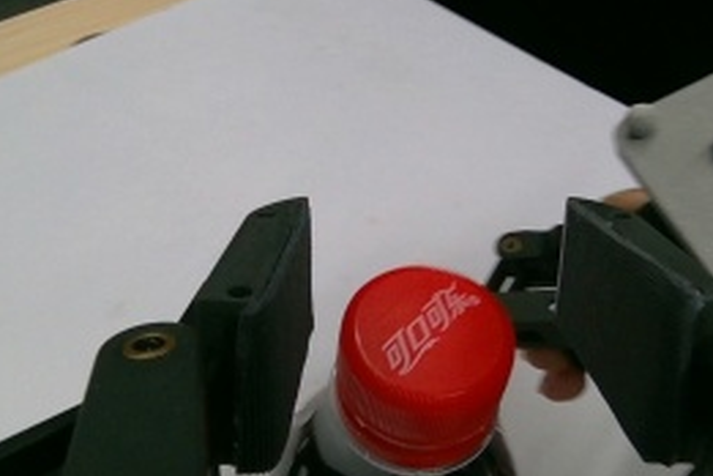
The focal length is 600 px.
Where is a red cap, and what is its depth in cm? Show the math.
Position in the image: (427, 332)
Endpoints: (413, 469), (436, 268)
Apparent size = √((436 - 413)² + (469 - 268)²) = 202 px
Physical size ≈ 3.4 cm
Depth = focal length · physical size / apparent size = 600 · 3.4 / 202 = 10.1 cm
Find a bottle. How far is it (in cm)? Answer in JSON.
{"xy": [411, 373], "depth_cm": 9.0}
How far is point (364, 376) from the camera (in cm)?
9.1
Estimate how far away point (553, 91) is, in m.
0.489
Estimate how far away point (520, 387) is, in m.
0.317
